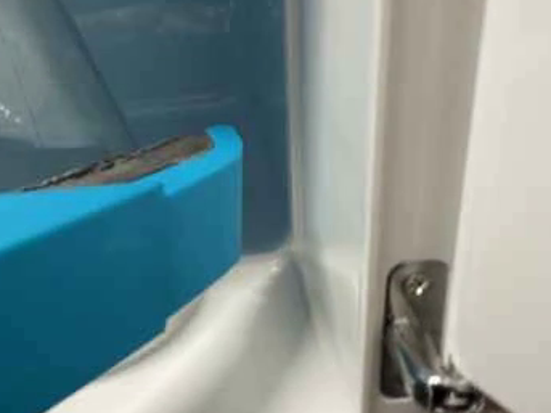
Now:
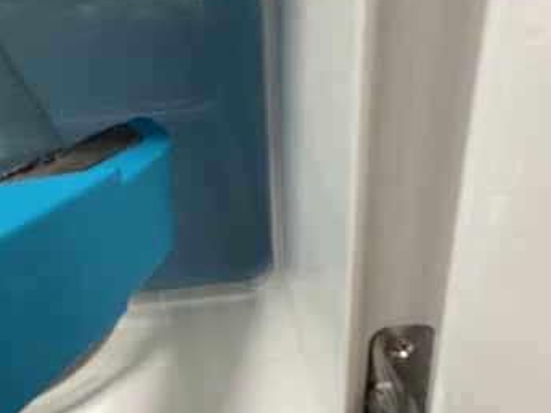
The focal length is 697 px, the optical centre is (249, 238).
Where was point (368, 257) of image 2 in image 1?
[385, 191]
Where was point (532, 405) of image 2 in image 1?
[538, 313]
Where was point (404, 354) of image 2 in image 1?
[419, 290]
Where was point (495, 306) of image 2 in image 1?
[503, 223]
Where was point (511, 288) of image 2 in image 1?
[517, 203]
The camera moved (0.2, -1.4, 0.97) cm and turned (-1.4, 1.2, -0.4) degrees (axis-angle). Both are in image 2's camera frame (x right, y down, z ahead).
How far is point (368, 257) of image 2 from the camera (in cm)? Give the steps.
In image 1: (385, 191)
Lens distortion: small
With the camera's turn undone = (385, 191) rotated by (1.4, -1.2, 0.4) degrees = (371, 175)
Parallax in y = 175 - 257 = -82 px
Pixels from centre = 175 - 238 = -63 px
Depth = (focal length × move down - pixels from centre × move ahead) / parallax = (697 × (-1.4) - (-63) × 0.97) / (-82) = (-975.8 - (-61.11)) / (-82) = -914.69 / (-82) = 11.2 cm
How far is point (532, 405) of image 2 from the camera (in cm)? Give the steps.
In image 1: (538, 313)
Lens distortion: small
With the camera's turn undone = (538, 313) rotated by (1.4, -1.2, 0.4) degrees = (520, 297)
Parallax in y = 297 - 405 = -108 px
Pixels from centre = 297 - 238 = 59 px
Depth = (focal length × move down - pixels from centre × move ahead) / parallax = (697 × (-1.4) - 59 × 0.97) / (-108) = (-975.8 - 57.23) / (-108) = -1033.03 / (-108) = 9.6 cm
